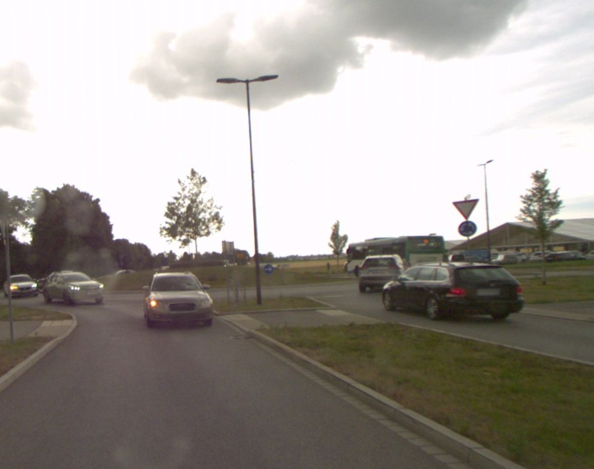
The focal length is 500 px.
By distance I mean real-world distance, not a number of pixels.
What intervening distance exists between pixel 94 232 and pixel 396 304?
196ft

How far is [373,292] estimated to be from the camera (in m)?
25.4

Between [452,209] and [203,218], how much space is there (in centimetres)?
2413

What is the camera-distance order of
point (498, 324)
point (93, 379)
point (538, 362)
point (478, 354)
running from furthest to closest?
point (498, 324) > point (478, 354) > point (538, 362) > point (93, 379)

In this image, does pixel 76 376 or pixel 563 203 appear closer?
pixel 76 376

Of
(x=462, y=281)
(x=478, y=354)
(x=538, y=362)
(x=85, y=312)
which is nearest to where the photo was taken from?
(x=538, y=362)

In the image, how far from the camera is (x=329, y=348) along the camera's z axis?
982 centimetres

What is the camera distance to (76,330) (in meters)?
12.4

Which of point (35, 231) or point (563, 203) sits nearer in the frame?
point (563, 203)

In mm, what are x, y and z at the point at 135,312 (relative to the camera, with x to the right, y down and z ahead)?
(-6075, 2897, 17904)

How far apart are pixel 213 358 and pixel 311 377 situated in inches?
96.6

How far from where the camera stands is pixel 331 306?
19371 mm

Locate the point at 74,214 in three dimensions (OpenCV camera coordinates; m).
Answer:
(-31.31, -3.24, 65.65)

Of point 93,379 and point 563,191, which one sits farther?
point 563,191

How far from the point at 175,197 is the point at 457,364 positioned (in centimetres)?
3266

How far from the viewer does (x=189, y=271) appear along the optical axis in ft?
114

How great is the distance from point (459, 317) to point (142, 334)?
294 inches

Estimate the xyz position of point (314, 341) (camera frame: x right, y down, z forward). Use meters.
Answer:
(0.25, 2.12, 10.31)

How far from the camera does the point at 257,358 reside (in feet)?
29.8

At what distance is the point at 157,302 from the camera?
12.6 metres

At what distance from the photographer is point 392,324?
14.0 m

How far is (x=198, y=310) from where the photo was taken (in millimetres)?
12822

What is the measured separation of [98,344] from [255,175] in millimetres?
9900
